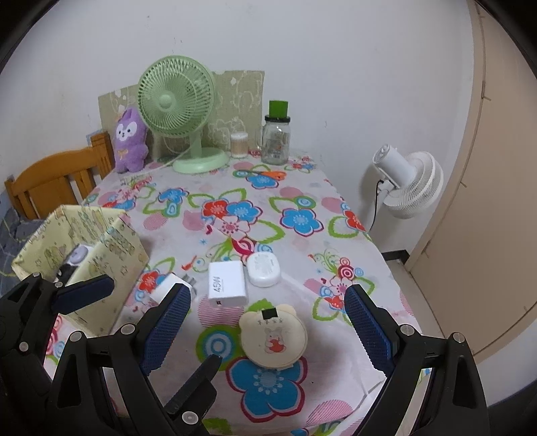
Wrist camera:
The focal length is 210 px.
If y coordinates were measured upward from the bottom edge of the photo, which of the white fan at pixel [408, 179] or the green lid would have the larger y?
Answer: the green lid
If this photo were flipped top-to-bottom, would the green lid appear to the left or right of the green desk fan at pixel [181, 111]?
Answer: right
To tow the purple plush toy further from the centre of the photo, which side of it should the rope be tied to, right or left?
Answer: left
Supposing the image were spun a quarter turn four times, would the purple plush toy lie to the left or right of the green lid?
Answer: left
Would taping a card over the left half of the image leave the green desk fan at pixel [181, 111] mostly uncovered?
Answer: no
